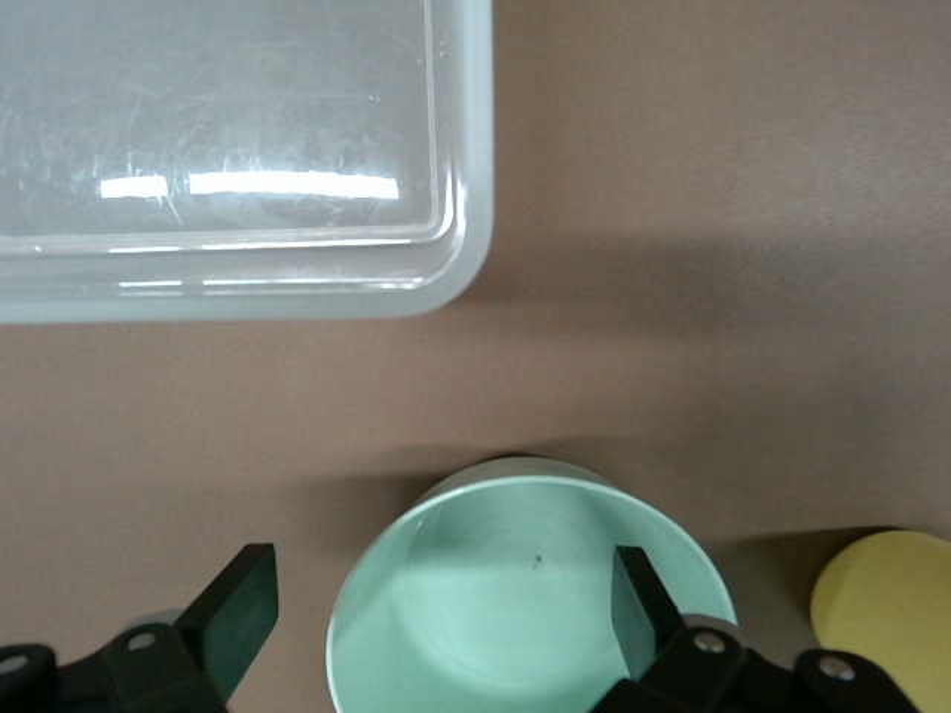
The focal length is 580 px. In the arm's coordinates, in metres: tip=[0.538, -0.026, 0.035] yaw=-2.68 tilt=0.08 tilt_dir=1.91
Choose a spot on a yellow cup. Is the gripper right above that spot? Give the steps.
Yellow cup: pixel (890, 611)
Going straight down, the gripper lands at: (450, 531)
Gap right in the picture ≈ 0.132 m
Gap up in the picture ≈ -0.015 m
Picture right, in the arm's axes = (cos(yaw), sin(yaw)) = (cos(-2.68), sin(-2.68)) = (-0.895, -0.445)
Picture up, in the arm's axes = (-sin(yaw), cos(yaw)) = (0.445, -0.895)
Move = gap right × picture right + gap up × picture up = 0.132 × (-0.895, -0.445) + (-0.015) × (0.445, -0.895) = (-0.125, -0.045) m
Goal = tip + move = (0.538, -0.026) + (-0.125, -0.045) = (0.413, -0.071) m
Length of the move = √((-0.125)² + (-0.045)²) = 0.133 m
Lined up (within 0.02 m)? 0.133 ≥ 0.02, so no
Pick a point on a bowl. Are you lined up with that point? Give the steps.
Bowl: pixel (507, 596)
Going straight down, the gripper lands at: (450, 531)
Gap right in the picture ≈ 0.019 m
Gap up in the picture ≈ -0.025 m
Picture right, in the arm's axes = (cos(yaw), sin(yaw)) = (cos(-2.68), sin(-2.68)) = (-0.895, -0.445)
Picture up, in the arm's axes = (-sin(yaw), cos(yaw)) = (0.445, -0.895)
Move = gap right × picture right + gap up × picture up = 0.019 × (-0.895, -0.445) + (-0.025) × (0.445, -0.895) = (-0.028, 0.014) m
Goal = tip + move = (0.538, -0.026) + (-0.028, 0.014) = (0.510, -0.012) m
Length of the move = √((-0.028)² + 0.014²) = 0.031 m
Lined up (within 0.02 m)? 0.031 ≥ 0.02, so no
